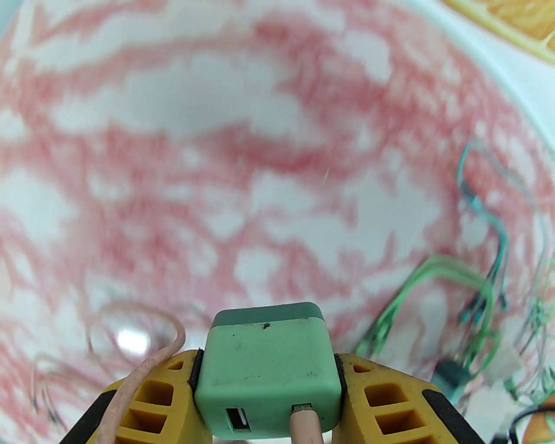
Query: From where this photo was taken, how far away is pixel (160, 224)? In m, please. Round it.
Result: 0.18 m or so.
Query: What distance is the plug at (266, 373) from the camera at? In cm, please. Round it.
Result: Around 7 cm.
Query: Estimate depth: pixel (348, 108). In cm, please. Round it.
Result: Depth: 19 cm.
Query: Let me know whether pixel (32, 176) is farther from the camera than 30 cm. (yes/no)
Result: No.
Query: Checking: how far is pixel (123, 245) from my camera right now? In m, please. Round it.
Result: 0.18 m or so.
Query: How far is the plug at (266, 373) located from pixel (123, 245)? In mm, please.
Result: approx 148 mm
